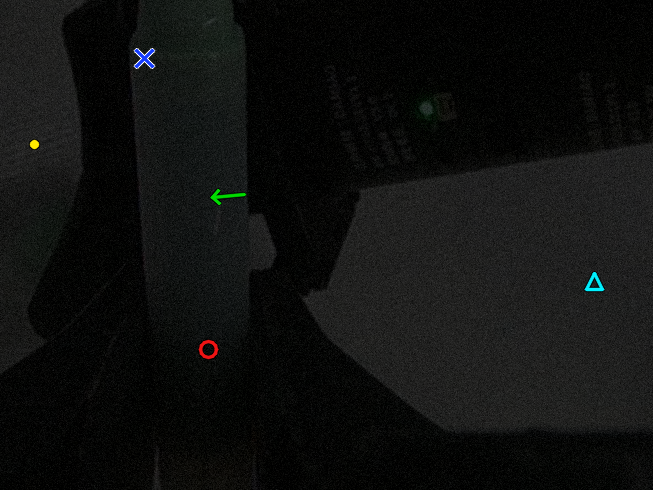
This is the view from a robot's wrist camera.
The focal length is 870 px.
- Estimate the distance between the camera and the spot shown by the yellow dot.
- About 12.4 inches.
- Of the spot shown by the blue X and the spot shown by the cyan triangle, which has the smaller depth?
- The spot shown by the blue X.
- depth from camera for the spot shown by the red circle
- About 4.5 inches.
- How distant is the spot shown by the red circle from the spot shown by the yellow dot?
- About 8.9 inches.
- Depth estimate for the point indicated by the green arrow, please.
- About 4.2 inches.
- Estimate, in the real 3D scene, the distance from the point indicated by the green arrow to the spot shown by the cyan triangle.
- About 15.4 inches.
